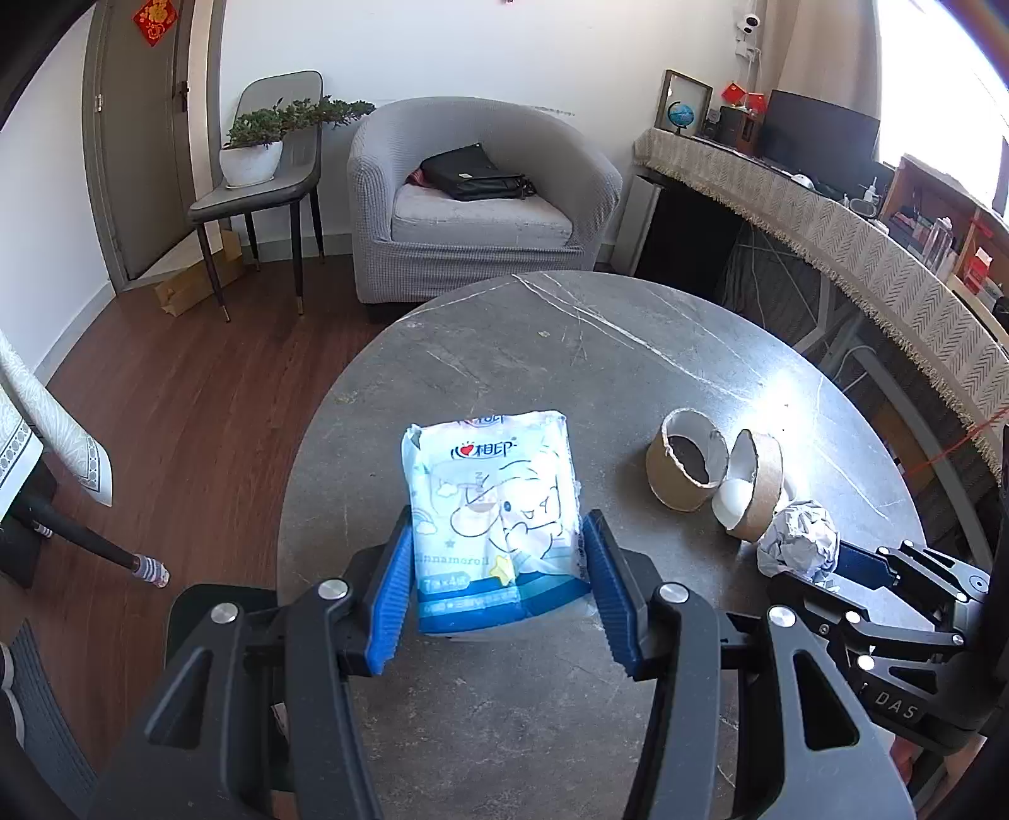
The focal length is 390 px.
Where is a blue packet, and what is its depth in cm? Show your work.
Location: (492, 485)
Edge pixels: (413, 531), (578, 512)
Size in the image = √((578 − 413)² + (531 − 512)²) = 166 px
Real size ≈ 4.9 cm
Distance from the camera = focal length × real size / size in the image = 390 × 4.9 / 166 = 11.5 cm
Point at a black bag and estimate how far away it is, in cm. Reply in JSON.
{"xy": [467, 175], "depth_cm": 98.9}
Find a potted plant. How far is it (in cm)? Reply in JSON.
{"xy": [250, 158], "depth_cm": 78.7}
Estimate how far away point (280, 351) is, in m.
0.99
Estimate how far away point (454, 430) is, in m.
0.13
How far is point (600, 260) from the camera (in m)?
1.63
